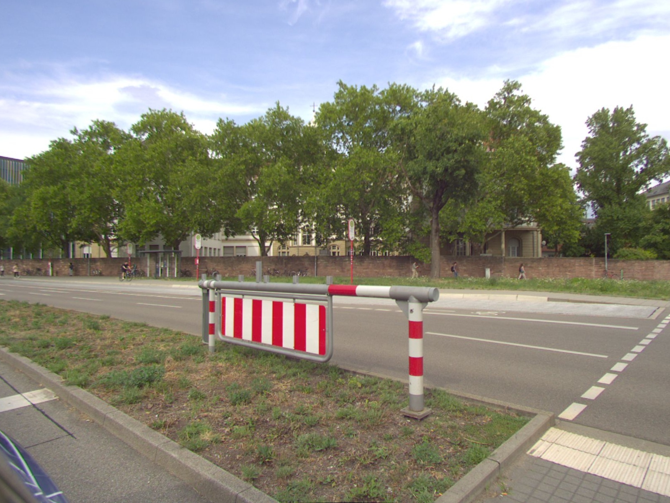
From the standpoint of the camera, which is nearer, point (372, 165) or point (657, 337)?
point (657, 337)

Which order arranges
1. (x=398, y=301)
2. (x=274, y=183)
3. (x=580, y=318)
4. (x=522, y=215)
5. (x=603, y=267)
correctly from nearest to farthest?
(x=580, y=318)
(x=398, y=301)
(x=274, y=183)
(x=603, y=267)
(x=522, y=215)

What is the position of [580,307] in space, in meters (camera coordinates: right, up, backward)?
(6.77, -1.51, -11.24)

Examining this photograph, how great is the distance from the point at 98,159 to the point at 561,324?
51216mm

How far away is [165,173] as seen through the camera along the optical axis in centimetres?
4667

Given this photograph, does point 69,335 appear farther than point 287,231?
No

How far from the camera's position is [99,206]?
46.4m

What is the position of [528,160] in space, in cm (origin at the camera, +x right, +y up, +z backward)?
(1623, 740, -3437)

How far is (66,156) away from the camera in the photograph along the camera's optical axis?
52.2 metres

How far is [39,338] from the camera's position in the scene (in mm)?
7274

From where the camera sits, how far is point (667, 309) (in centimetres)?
1047

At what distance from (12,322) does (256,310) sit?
17.8 feet

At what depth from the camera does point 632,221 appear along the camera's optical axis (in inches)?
2046

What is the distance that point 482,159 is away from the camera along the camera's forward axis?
74.3ft

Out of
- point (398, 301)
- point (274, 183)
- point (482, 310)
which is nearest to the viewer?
point (482, 310)

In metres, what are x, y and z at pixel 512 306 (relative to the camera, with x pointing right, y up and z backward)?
(5.24, -1.58, -12.13)

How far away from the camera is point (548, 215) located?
1457 inches

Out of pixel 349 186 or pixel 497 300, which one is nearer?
pixel 497 300

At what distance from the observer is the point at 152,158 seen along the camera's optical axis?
4233cm

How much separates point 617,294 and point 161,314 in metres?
15.0

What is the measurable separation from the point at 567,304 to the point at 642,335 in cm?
529

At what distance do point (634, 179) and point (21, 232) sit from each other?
249 feet

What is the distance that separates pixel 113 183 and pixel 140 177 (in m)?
5.30
